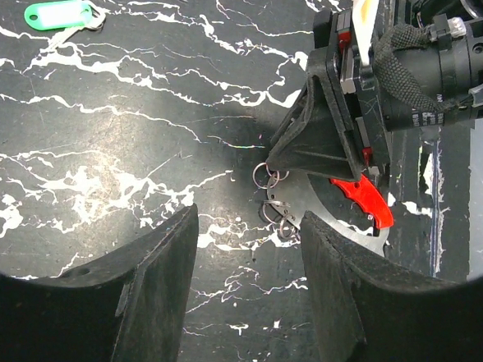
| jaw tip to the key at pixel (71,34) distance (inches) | 8.8 |
